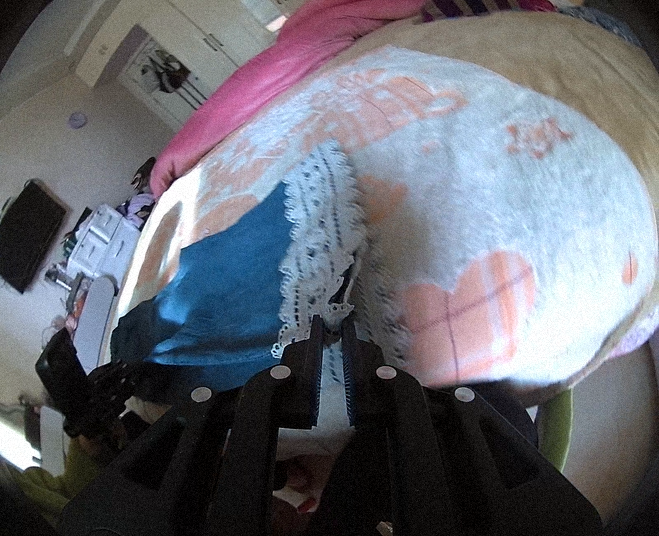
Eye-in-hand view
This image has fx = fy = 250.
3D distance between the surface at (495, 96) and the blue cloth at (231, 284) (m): 0.33
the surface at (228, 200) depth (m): 0.40
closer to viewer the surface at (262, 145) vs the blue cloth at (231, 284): blue cloth at (231, 284)
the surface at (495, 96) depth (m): 0.18
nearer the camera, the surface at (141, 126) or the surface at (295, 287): surface at (295, 287)
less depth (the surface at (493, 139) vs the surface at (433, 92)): surface at (493, 139)
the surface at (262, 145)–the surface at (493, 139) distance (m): 0.42
